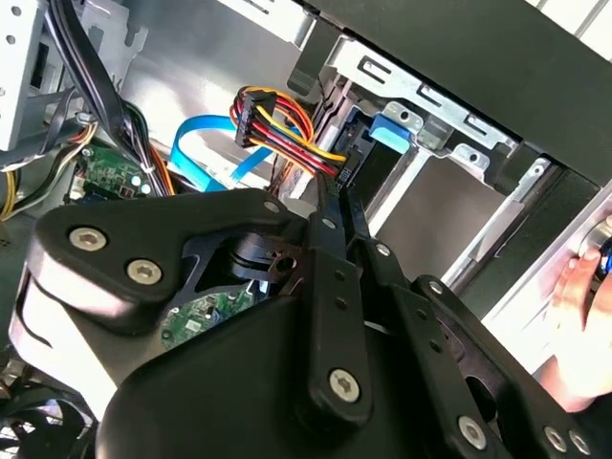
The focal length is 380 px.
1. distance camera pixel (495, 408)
around 9.3cm
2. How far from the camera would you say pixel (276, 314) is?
around 8.6cm
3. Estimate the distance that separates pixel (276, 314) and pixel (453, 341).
around 5.5cm
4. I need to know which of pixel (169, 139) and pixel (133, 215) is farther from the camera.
pixel (169, 139)
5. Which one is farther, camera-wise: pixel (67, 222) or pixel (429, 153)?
pixel (429, 153)
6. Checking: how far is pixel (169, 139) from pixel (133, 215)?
around 25.0cm
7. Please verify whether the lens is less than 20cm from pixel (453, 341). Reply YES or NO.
YES
